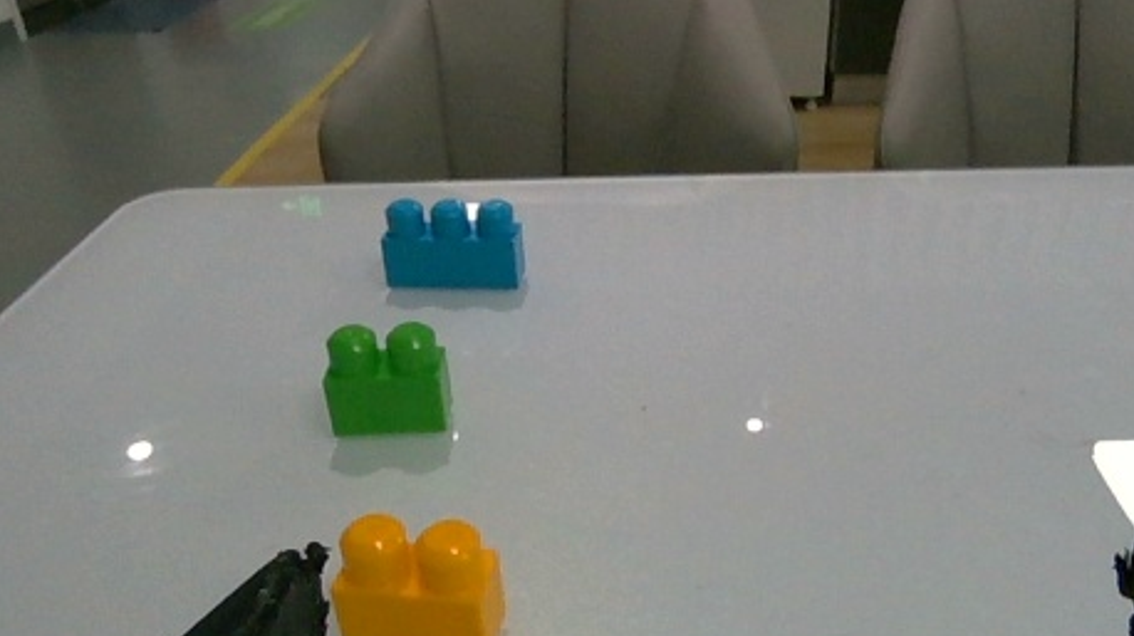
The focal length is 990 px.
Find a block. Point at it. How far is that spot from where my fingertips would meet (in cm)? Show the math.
Where the fingertips would meet: at (694, 534), depth ≈ 10.2 cm
Block: at (424, 602), depth ≈ 39.1 cm
Ahead = object depth − fingertip depth = 39.1 − 10.2 = 28.9 cm
Right of the fingertips ≈ -8.2 cm
Down from the fingertips ≈ 8.8 cm
Total distance = √(ahead² + right² + down²) = √(28.9² + (-8.2)² + 8.8²) = 31.3 cm
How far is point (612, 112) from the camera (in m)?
1.033
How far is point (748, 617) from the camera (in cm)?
43.4
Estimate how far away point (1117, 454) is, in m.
0.522
